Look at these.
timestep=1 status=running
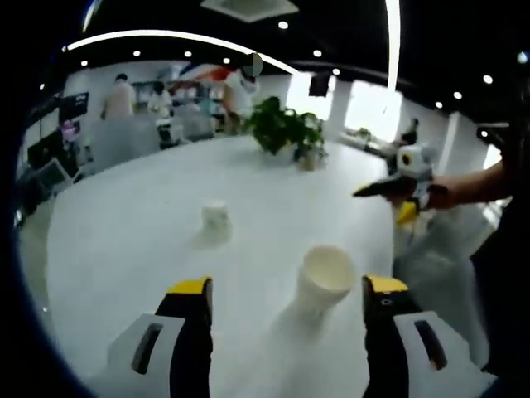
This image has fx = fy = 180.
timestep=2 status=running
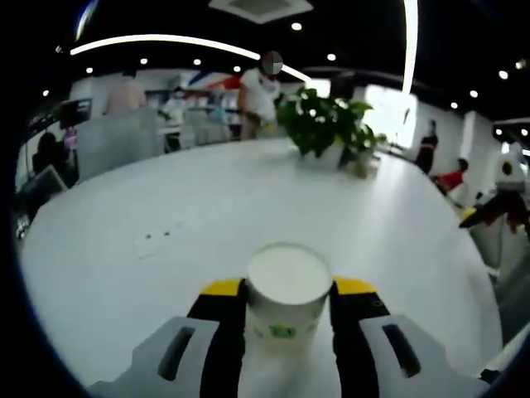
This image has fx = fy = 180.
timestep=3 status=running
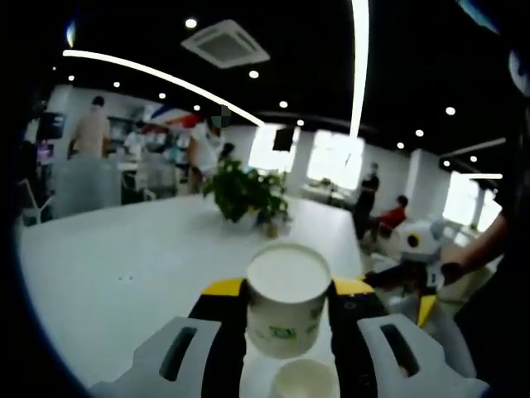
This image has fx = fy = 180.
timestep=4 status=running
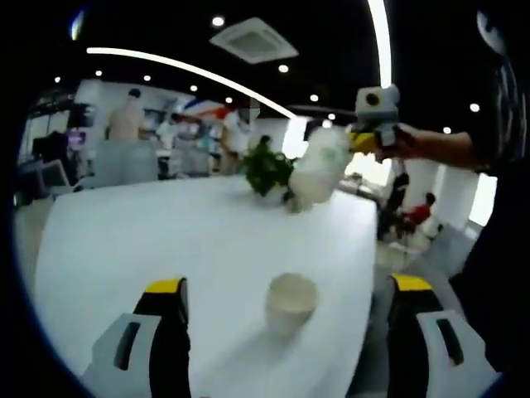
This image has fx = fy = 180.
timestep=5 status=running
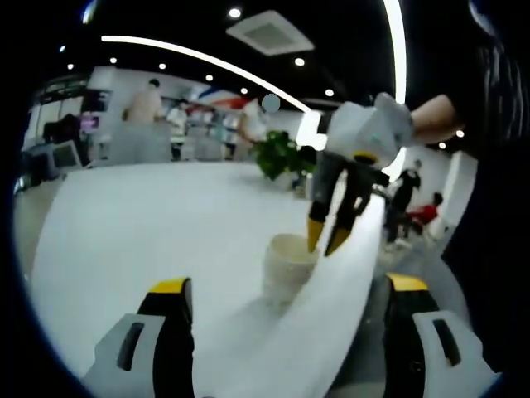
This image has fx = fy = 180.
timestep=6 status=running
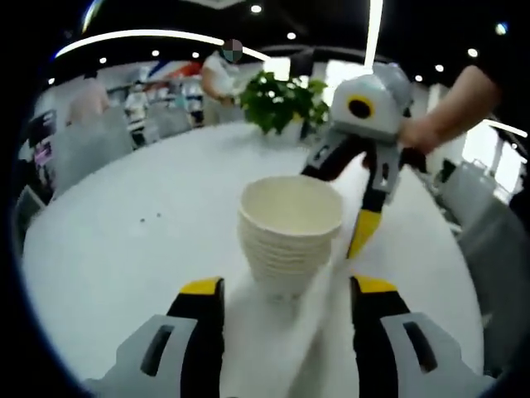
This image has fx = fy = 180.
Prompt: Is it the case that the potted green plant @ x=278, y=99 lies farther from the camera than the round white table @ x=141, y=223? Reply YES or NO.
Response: YES

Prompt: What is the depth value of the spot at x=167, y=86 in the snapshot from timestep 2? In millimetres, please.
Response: 3078

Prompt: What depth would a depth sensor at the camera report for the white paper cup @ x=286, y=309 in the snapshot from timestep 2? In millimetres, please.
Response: 81

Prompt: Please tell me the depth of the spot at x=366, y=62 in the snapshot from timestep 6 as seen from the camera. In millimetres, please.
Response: 3282

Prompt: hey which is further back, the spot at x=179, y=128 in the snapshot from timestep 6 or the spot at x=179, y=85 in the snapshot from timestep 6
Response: spot at x=179, y=85 in the snapshot from timestep 6

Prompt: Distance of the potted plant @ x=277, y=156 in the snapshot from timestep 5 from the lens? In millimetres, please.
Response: 821

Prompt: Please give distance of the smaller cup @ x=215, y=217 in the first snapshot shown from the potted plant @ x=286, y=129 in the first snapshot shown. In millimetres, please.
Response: 540

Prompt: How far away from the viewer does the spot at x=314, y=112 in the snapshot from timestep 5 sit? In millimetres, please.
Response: 5263

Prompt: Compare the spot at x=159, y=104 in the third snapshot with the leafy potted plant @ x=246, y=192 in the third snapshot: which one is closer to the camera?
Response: leafy potted plant @ x=246, y=192 in the third snapshot

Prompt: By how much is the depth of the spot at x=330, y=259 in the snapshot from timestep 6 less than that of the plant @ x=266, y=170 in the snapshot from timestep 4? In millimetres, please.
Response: 567

